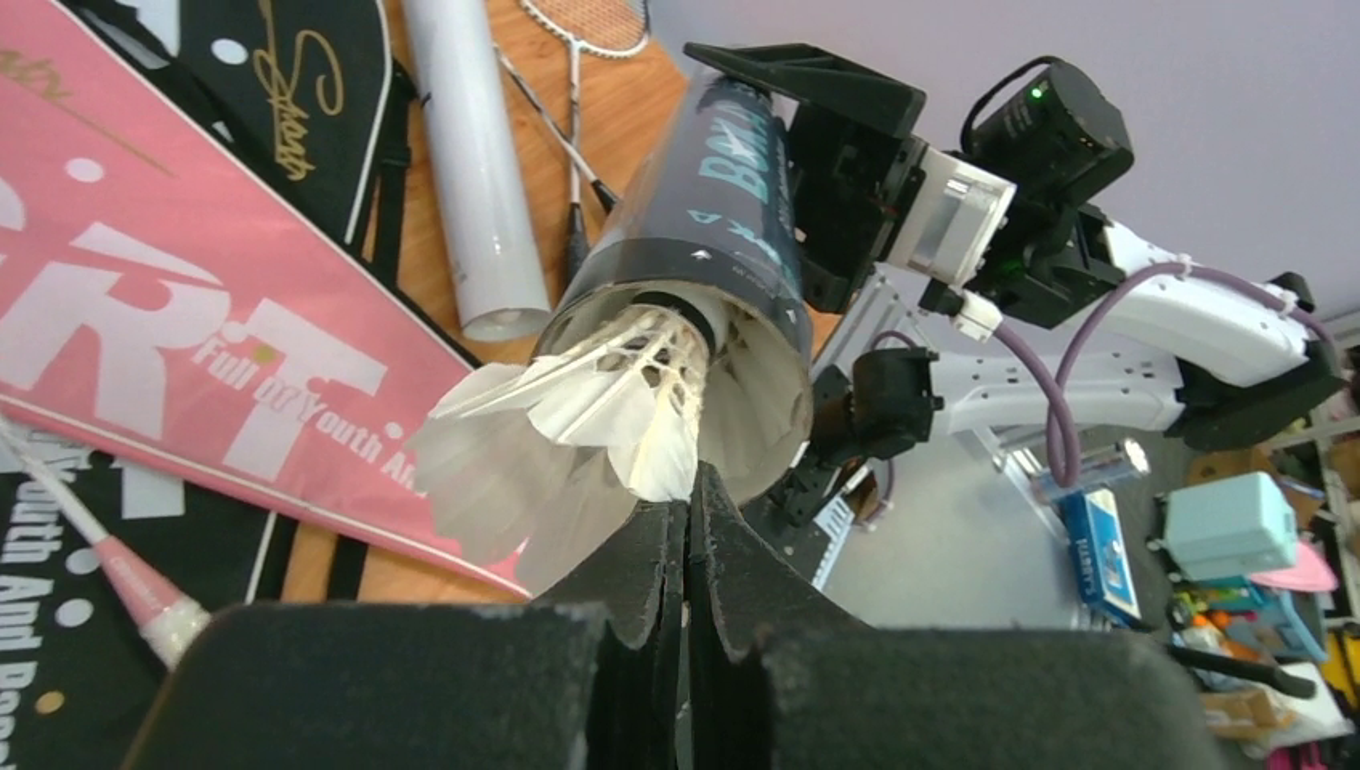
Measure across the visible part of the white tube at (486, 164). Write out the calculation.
Physical size: about 6.1 cm
Edge pixels: (435, 174), (517, 159)
Apparent size = sqrt((517 - 435)^2 + (174 - 159)^2) = 83 px
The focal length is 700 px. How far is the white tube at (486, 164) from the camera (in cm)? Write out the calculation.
Distance = focal length * physical size / apparent size = 700 * 6.1 / 83 = 51.4 cm
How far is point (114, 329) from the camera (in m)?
0.36
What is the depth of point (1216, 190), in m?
0.68
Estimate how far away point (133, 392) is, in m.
0.36
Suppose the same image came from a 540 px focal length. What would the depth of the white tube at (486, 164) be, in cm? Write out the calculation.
Distance = focal length * physical size / apparent size = 540 * 6.1 / 83 = 39.7 cm
